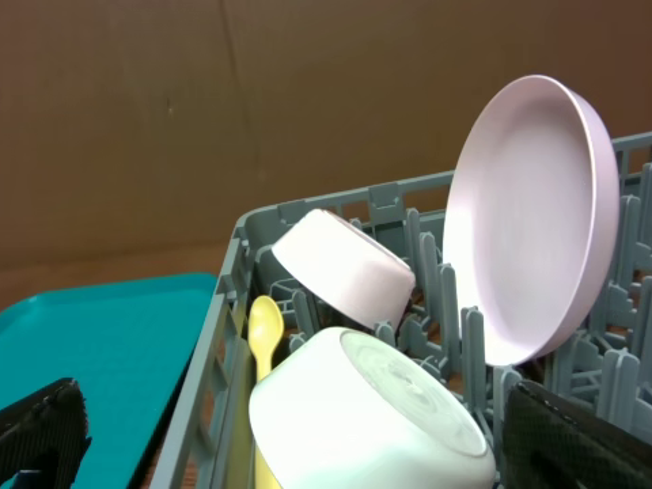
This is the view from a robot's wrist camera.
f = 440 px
| d(the surface at (117, 112), the surface at (37, 84)) (inches) | 4.7 |
| camera distance the surface at (117, 112) minus the surface at (609, 375) (inches) | 14.0 |
| the surface at (114, 76) to the surface at (609, 375) straight line (inches) | 24.1 |
| which nearer the surface at (402, 160) vs the surface at (389, 258) | surface at (389, 258) |
| the surface at (389, 258) / the surface at (107, 241) distance (inches) | 21.3 |
